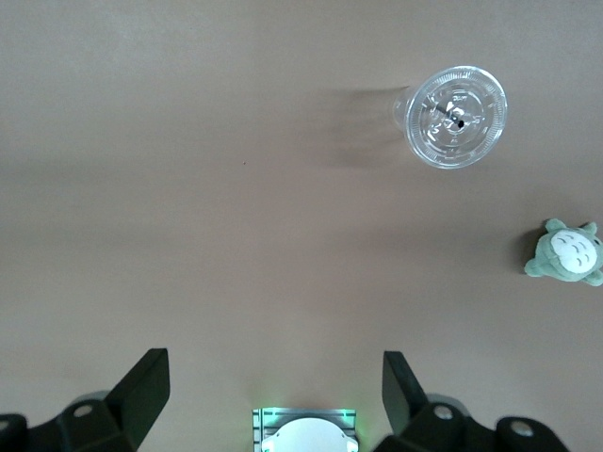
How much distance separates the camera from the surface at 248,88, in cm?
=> I'd estimate 47.6 cm.
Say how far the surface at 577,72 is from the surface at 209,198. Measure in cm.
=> Roughly 52.3 cm in a straight line.
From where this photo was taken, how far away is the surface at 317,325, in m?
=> Roughly 0.615 m.
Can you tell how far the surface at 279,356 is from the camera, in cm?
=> Its depth is about 63.8 cm.
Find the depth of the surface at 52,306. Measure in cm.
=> 59.7 cm, roughly.
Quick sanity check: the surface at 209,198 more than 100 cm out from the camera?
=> Nope
